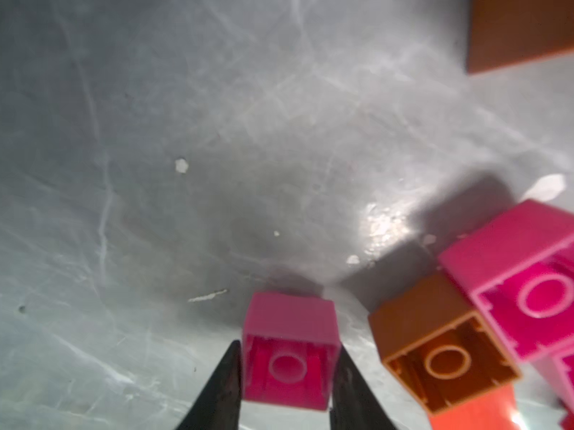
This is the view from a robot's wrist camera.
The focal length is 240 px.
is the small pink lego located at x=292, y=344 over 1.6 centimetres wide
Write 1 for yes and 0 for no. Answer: 1
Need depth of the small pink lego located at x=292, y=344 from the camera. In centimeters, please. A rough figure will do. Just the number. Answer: 8
